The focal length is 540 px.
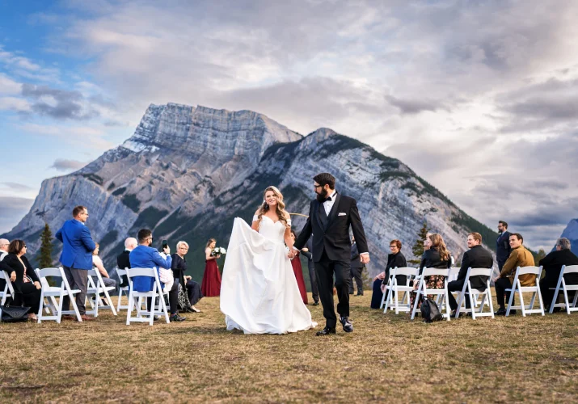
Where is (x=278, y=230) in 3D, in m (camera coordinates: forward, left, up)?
(9.02, 0.18, -0.48)

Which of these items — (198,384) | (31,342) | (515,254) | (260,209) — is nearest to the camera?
(198,384)

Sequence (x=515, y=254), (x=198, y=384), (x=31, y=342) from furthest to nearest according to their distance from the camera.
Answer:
(x=515, y=254)
(x=31, y=342)
(x=198, y=384)

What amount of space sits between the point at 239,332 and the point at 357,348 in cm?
261

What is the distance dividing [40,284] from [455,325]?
7.92 metres

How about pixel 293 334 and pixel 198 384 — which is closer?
pixel 198 384

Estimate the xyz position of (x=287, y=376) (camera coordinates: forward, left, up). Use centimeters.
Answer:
(516, 2, -167)

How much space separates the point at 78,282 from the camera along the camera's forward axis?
10.9m

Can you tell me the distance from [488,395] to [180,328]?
6.17 meters

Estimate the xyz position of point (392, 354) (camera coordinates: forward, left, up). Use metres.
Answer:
(6.35, -1.22, -1.79)

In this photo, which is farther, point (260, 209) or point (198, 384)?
point (260, 209)

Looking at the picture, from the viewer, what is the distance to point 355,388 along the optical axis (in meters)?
4.71

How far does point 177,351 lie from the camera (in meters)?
6.79

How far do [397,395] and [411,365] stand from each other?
1.27m

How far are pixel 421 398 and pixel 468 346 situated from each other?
283cm

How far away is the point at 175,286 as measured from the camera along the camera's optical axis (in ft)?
36.7

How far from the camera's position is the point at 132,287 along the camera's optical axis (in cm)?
1025

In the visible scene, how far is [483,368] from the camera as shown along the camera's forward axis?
550 centimetres

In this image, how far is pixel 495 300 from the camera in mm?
15367

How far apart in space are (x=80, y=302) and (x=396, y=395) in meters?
8.43

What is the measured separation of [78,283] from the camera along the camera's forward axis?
1088cm

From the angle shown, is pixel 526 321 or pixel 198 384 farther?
pixel 526 321

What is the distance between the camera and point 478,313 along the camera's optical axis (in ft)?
34.6
